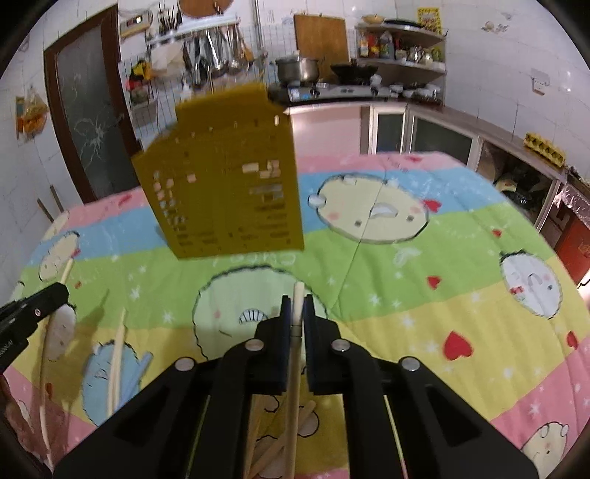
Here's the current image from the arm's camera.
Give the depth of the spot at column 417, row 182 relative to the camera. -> 11.7in
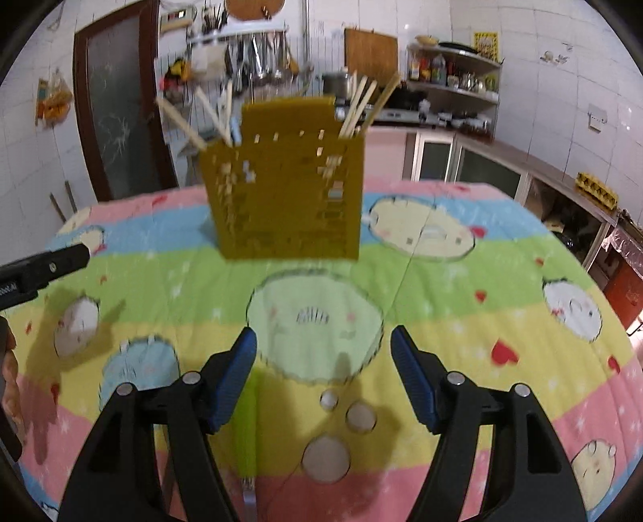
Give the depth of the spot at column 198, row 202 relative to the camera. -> 14.6in
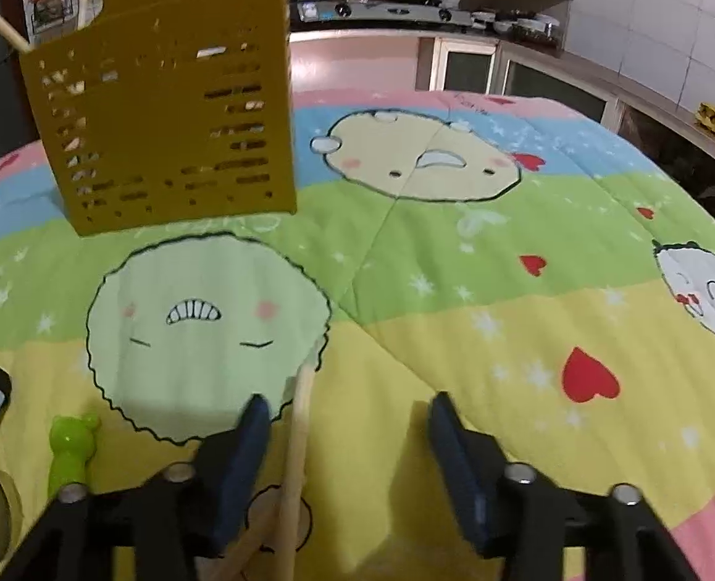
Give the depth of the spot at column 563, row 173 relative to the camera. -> 9.7in
